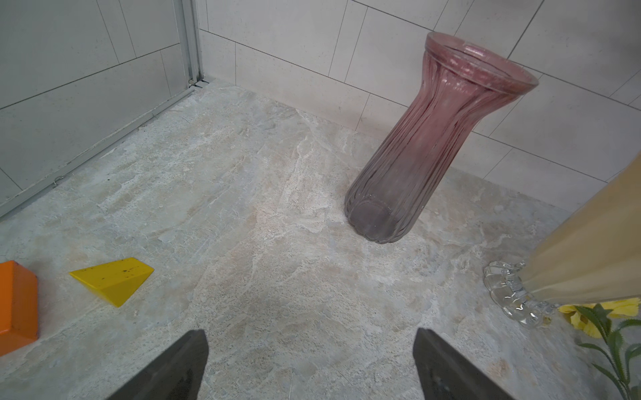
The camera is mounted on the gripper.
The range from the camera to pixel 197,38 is 0.47 meters.
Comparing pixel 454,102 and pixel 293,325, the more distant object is pixel 293,325.
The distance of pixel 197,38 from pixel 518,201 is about 0.75 meters.
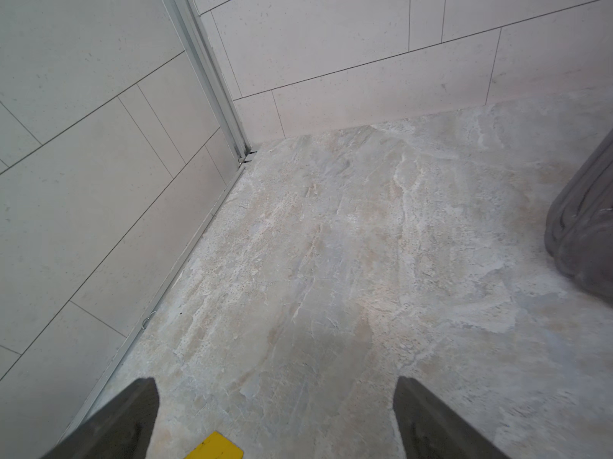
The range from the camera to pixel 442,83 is 0.37 meters.
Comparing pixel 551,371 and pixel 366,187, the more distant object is pixel 366,187.
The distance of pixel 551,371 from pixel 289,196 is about 0.27 meters.
